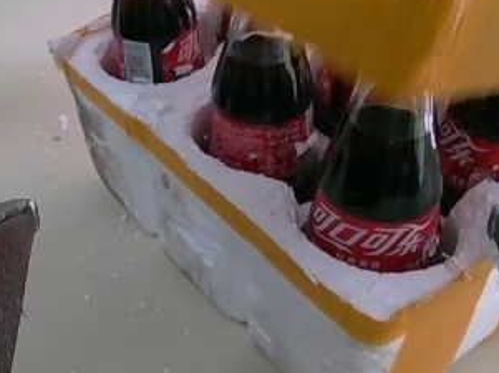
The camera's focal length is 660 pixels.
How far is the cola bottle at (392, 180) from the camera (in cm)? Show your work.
Physical size ≈ 4.5 cm
Opposite edges: (321, 168), (442, 190)
Apparent size = √((442 − 321)² + (190 − 168)²) = 123 px
Distance = focal length × physical size / apparent size = 660 × 4.5 / 123 = 24.1 cm
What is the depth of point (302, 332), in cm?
27.4
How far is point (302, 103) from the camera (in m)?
0.293
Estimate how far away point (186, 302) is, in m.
0.365
